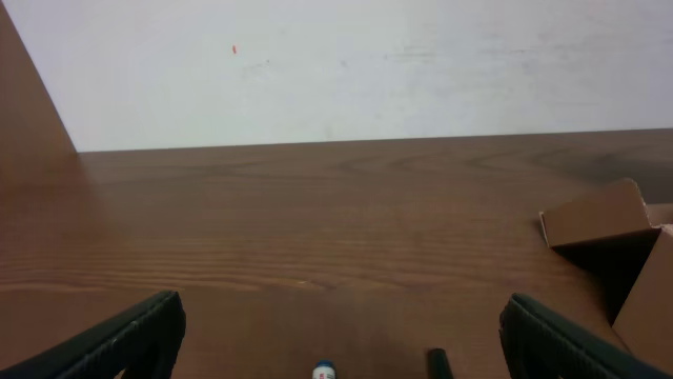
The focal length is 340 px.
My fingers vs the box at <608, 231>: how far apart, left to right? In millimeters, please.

Right 208 mm

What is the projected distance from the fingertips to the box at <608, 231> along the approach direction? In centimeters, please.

Around 15.0 cm

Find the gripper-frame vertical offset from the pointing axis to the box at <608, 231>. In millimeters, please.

Down 71 mm

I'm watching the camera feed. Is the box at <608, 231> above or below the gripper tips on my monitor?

Above

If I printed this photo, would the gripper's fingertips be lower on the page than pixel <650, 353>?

No

